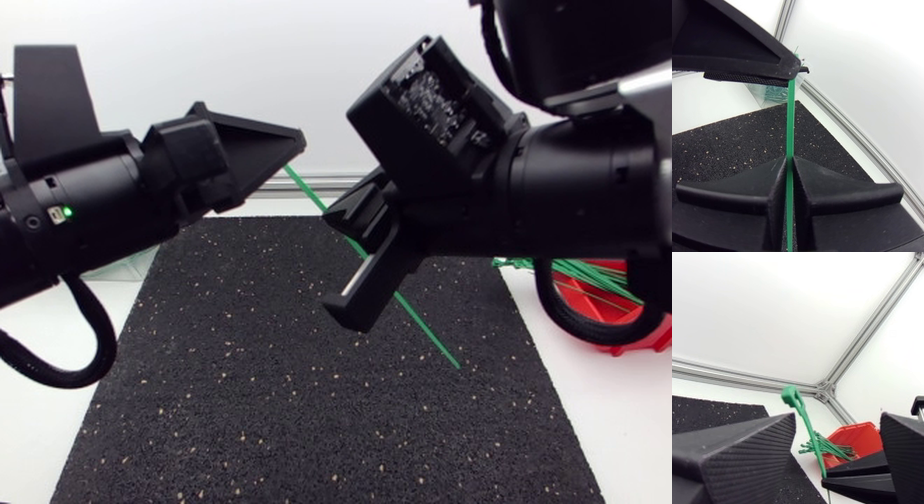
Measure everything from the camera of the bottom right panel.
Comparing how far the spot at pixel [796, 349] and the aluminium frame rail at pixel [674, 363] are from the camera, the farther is the spot at pixel [796, 349].
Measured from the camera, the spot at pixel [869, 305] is 82 cm away.
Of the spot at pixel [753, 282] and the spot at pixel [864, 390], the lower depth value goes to the spot at pixel [753, 282].
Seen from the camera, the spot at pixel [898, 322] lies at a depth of 81 cm.
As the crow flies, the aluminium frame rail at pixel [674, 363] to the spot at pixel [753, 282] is 29 cm.
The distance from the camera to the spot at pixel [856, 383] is 91 cm.
